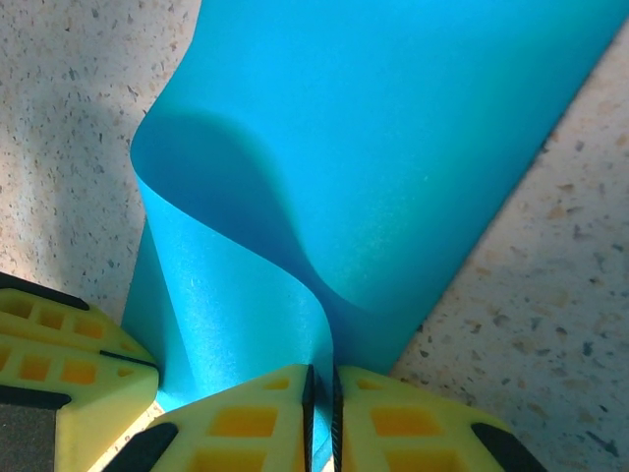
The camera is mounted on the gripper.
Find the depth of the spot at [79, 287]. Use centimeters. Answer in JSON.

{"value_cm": 16.9}

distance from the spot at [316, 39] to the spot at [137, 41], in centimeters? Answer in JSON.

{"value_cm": 7.4}

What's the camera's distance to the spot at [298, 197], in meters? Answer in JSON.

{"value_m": 0.091}

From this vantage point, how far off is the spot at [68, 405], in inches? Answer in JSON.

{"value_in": 4.1}

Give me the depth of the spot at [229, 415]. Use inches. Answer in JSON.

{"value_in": 2.7}

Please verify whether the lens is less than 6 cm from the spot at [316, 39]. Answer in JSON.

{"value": false}

